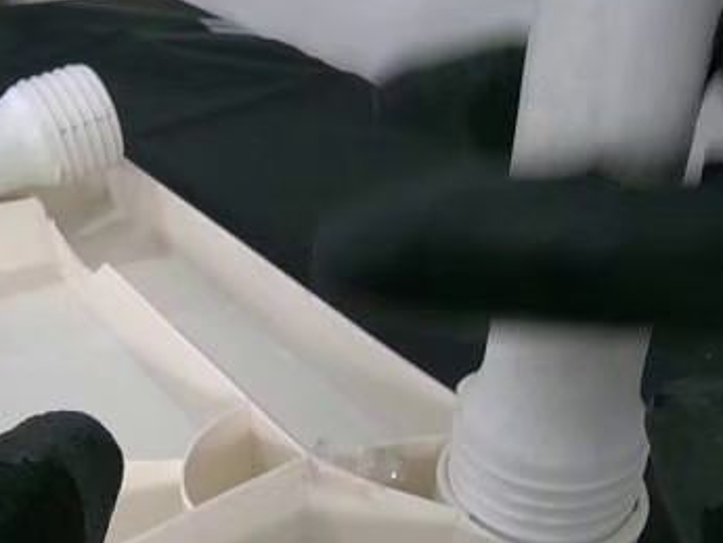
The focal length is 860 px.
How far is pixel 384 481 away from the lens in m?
0.233

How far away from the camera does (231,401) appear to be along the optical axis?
269 millimetres

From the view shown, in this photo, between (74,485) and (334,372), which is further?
(334,372)

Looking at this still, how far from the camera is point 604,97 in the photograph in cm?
15.8

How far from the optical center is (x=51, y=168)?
36.6 cm

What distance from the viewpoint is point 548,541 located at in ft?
0.656

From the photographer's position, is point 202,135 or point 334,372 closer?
point 334,372

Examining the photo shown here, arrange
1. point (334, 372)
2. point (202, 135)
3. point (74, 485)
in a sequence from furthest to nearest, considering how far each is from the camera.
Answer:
point (202, 135), point (334, 372), point (74, 485)

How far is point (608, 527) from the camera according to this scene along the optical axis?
20.7cm

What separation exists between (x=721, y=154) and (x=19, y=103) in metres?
0.297

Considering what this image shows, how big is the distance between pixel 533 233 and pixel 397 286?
0.024 m

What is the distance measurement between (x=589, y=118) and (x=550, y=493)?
90 millimetres

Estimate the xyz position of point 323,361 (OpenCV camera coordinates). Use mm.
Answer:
(-15, 35, 324)

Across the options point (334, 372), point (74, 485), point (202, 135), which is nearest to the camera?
point (74, 485)

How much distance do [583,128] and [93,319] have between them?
0.804 feet

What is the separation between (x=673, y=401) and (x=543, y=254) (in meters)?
0.045

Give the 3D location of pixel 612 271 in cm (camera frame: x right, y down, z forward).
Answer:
(4.0, 0.0, 13.7)

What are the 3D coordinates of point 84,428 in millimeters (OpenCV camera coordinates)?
(-31, 18, 93)

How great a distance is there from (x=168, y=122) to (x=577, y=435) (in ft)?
1.368

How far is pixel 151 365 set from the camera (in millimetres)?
314

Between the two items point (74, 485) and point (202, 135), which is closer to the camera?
point (74, 485)

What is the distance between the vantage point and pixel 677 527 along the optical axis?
9.2 cm

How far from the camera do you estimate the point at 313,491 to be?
234mm
